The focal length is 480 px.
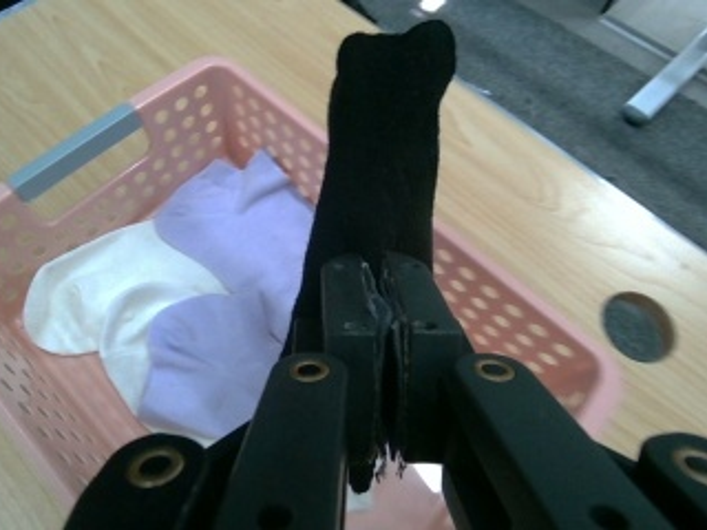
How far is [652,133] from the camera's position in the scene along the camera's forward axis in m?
1.190

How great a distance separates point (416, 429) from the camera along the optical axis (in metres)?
0.080

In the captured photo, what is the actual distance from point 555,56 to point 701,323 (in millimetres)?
1135

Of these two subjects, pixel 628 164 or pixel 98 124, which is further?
pixel 628 164

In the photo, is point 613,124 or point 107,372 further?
point 613,124

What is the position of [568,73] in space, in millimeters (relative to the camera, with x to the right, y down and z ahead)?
(546, -486, 1244)

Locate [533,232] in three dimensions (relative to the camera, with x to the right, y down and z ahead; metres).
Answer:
(0.129, -0.023, 0.351)

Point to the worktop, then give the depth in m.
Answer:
[568,237], 0.353 m

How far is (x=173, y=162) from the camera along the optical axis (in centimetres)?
31.5

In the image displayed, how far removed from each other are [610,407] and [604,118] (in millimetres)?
1171

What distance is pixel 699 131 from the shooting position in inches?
47.46

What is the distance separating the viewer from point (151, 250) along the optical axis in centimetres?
31.4

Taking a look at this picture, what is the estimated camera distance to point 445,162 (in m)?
0.371

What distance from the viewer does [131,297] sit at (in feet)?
0.912

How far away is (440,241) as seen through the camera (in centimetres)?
25.7

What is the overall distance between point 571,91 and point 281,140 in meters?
1.147

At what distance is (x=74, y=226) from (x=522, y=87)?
3.863 ft

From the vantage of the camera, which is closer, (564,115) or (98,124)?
(98,124)
